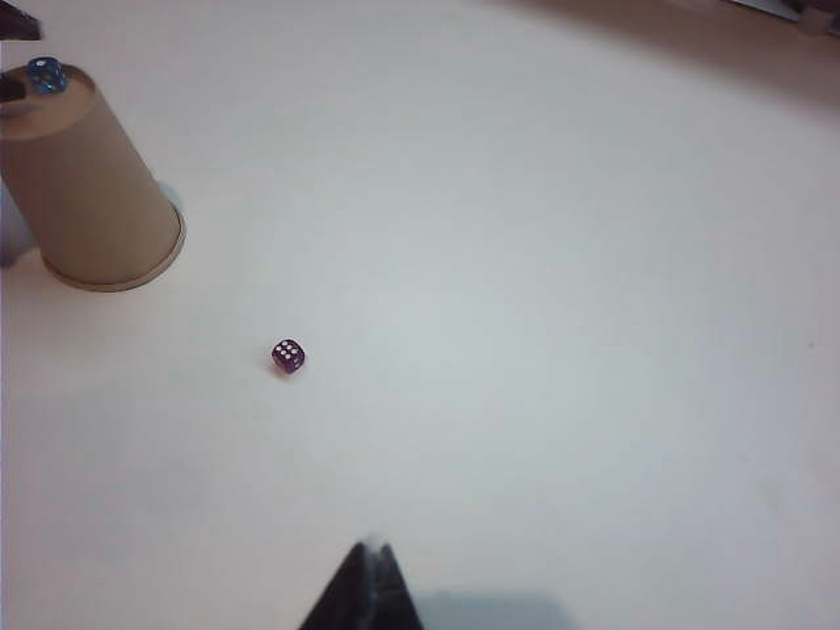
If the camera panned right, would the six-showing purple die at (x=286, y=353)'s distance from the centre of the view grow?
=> yes
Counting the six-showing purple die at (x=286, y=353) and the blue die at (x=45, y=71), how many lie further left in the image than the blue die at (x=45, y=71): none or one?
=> none
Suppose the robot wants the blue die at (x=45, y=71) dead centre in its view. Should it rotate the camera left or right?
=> left
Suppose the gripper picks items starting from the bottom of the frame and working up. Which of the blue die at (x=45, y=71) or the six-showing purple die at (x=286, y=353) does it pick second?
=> the blue die
